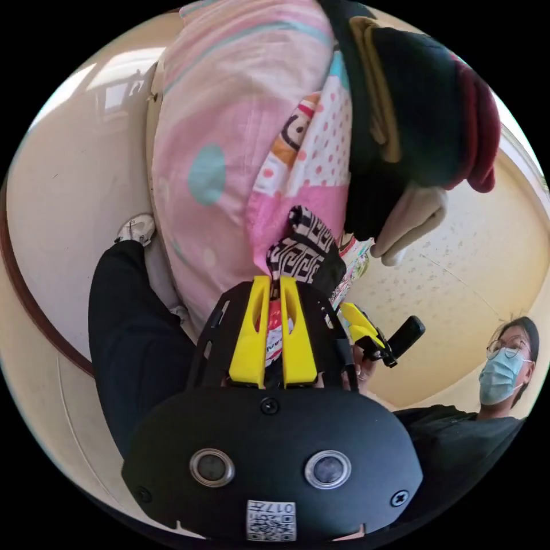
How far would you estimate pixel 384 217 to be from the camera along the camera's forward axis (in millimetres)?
257

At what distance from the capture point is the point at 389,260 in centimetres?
30.0

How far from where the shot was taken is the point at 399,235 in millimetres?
234

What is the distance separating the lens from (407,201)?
0.624ft

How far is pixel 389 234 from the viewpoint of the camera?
25.5 centimetres

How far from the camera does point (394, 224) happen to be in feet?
0.765
